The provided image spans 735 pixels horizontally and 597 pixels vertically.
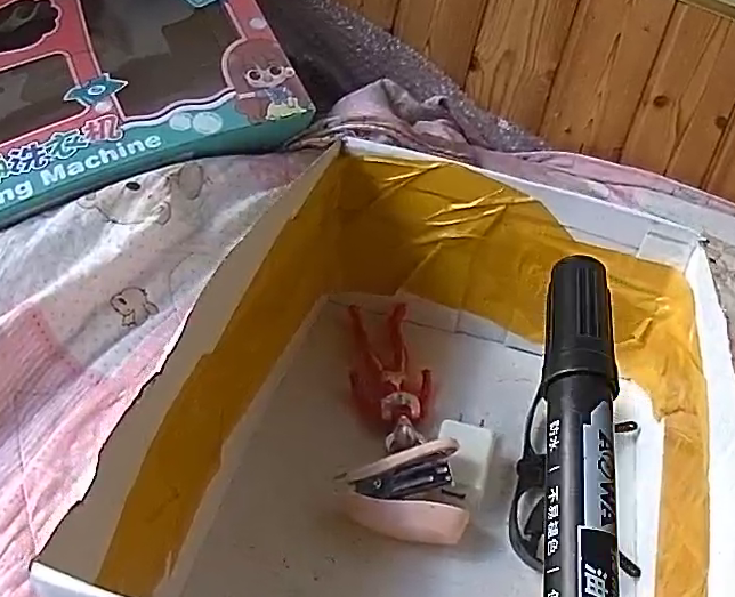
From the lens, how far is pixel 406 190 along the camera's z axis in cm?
42.1

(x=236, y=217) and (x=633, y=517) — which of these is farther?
(x=236, y=217)

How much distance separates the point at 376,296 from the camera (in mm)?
469

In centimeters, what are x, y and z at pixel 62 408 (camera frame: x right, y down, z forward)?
(-18.7, 5.3, 39.2)

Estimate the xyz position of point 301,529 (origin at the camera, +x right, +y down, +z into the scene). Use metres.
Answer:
(-0.035, 0.110, 0.333)

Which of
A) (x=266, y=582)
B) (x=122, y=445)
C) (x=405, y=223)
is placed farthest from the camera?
(x=405, y=223)

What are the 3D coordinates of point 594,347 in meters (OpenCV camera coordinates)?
(0.047, 0.010, 0.140)

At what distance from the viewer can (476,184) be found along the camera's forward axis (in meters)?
0.41

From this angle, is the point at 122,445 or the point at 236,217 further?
the point at 236,217

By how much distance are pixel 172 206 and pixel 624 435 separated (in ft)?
1.17

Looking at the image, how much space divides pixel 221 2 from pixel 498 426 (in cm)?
47.6

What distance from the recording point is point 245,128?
56.2 cm

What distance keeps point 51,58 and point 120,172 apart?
163 millimetres

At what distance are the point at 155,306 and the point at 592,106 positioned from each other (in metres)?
0.48

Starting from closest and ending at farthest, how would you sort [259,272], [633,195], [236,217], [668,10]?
1. [259,272]
2. [236,217]
3. [668,10]
4. [633,195]

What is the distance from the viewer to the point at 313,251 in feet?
1.39

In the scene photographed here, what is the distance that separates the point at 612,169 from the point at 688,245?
346 millimetres

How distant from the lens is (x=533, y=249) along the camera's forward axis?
0.42m

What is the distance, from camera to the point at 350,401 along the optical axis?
1.327 feet

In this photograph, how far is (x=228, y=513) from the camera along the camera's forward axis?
33.8 cm

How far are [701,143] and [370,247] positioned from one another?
42.1cm

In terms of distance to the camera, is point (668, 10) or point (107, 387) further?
point (668, 10)

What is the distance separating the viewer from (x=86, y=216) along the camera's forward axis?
48.4 centimetres
